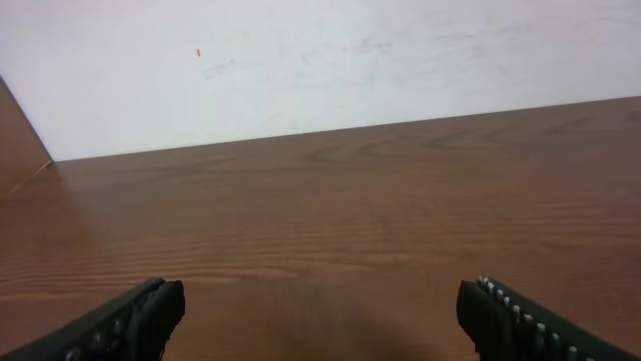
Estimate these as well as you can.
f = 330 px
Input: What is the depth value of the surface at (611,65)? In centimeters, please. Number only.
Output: 56.4
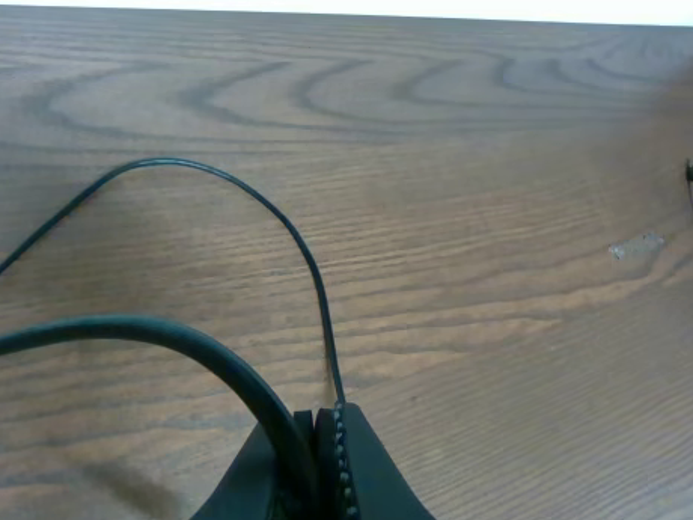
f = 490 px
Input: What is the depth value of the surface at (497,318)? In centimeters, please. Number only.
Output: 39.5
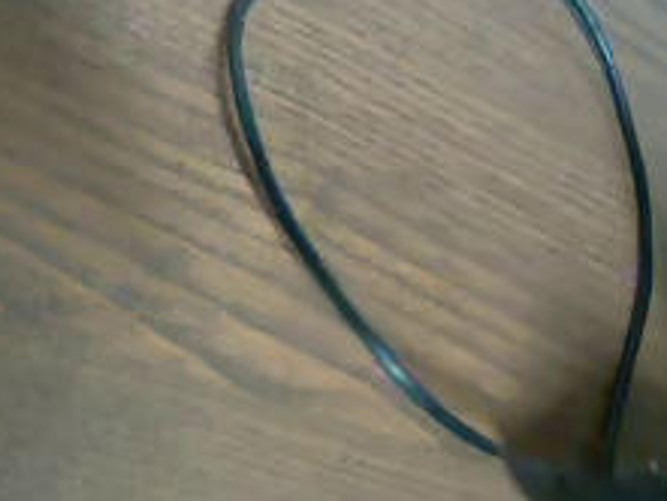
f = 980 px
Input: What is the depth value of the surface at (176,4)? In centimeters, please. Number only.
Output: 32.9
